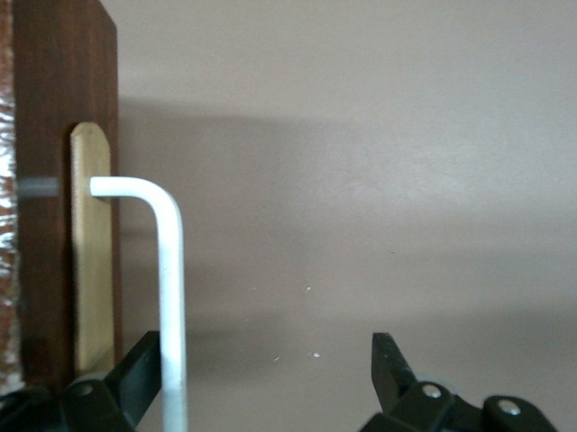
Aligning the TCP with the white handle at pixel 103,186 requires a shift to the left.
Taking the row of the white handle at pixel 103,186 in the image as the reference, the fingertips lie below it.
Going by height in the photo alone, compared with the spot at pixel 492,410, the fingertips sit higher.
